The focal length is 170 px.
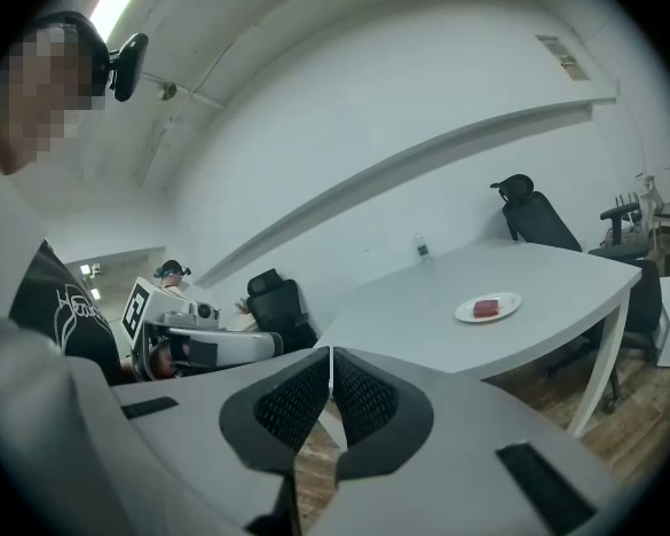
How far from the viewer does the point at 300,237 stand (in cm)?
131.5

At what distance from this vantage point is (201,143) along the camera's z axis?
133.9cm

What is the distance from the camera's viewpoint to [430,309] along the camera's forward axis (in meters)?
0.49

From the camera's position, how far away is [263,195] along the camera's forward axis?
120.3 centimetres

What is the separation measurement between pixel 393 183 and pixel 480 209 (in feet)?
1.91

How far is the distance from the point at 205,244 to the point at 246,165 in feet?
3.06

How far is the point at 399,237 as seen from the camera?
1.09m

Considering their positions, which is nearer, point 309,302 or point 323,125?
point 323,125

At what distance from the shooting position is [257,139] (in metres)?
1.12

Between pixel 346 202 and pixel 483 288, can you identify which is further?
pixel 346 202

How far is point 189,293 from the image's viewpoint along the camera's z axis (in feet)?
6.17

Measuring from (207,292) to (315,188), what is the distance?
1.91m

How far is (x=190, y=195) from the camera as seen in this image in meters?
1.52

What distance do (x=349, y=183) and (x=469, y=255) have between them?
829 mm

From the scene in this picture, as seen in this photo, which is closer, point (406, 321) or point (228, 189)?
point (406, 321)

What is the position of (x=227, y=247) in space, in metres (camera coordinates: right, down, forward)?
(-0.991, -0.184, 1.445)

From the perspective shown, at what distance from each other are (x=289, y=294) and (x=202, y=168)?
159.7cm

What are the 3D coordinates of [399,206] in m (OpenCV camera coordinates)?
(0.411, -0.392, 1.041)

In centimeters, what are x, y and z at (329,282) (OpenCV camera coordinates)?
(-4.4, 11.0, 132.8)

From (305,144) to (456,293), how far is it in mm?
1212

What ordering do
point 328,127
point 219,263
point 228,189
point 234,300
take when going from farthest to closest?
point 234,300 → point 219,263 → point 228,189 → point 328,127

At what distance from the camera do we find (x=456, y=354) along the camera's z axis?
0.28 meters

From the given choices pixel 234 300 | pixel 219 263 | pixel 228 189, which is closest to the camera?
pixel 228 189
